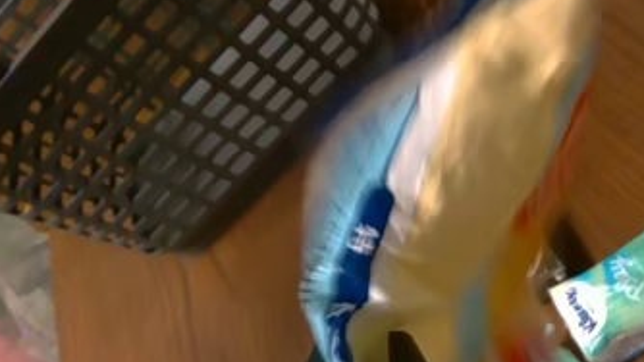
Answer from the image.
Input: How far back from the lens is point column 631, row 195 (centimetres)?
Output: 39 centimetres
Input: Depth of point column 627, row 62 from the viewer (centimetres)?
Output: 43 centimetres
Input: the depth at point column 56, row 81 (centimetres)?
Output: 47 centimetres
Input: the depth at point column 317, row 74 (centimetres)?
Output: 57 centimetres
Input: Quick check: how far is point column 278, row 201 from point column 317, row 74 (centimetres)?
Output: 14 centimetres
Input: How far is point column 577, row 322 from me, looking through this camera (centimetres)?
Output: 34 centimetres
